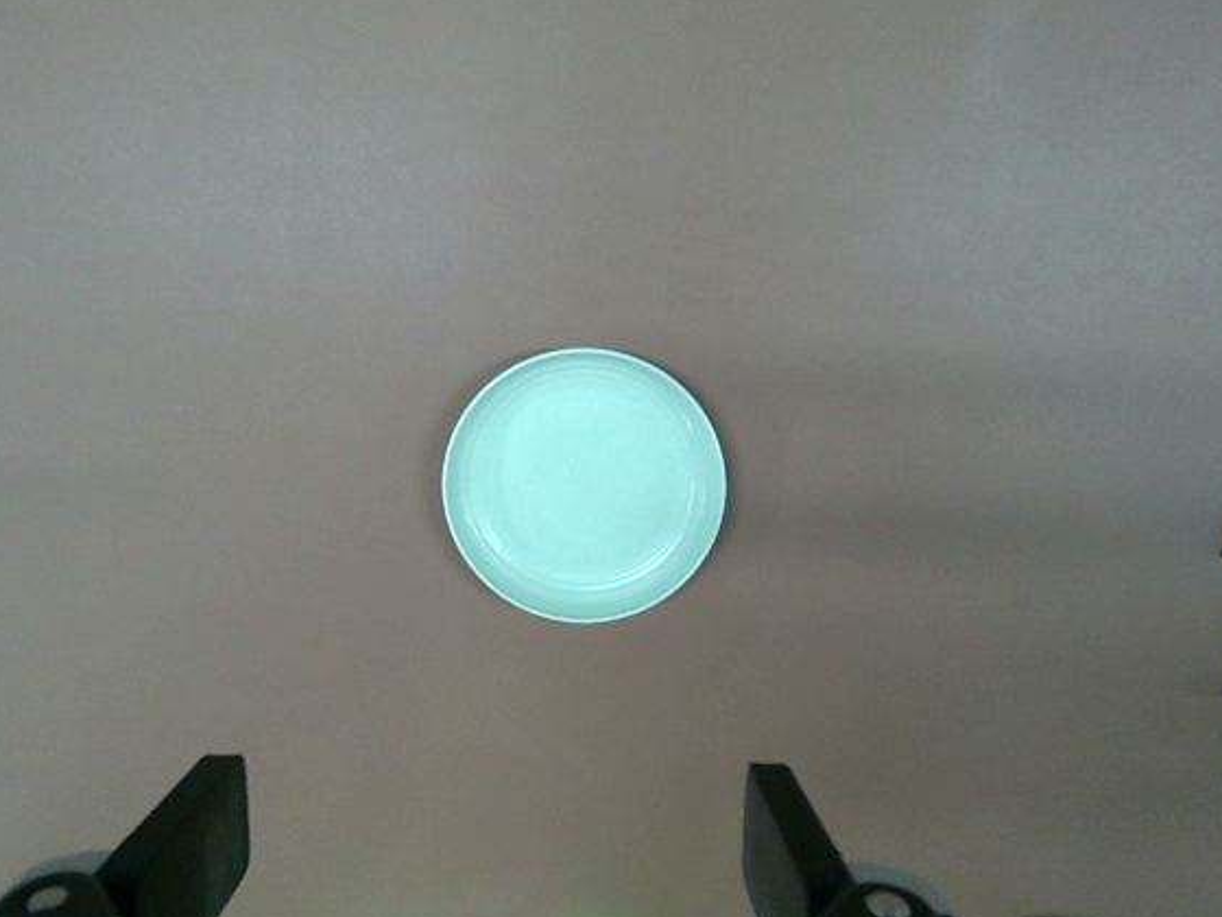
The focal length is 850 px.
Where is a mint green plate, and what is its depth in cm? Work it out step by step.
Position in the image: (581, 463)
Endpoints: (486, 386), (682, 583)
Size in pixels = sqrt((682 - 486)**2 + (583 - 386)**2) = 278 px
Real size ~ 19.8 cm
Distance from the camera = focal length * real size / size in pixels = 850 * 19.8 / 278 = 60.5 cm
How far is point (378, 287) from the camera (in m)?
0.592
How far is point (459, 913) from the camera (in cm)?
71.9
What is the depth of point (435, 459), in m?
0.621
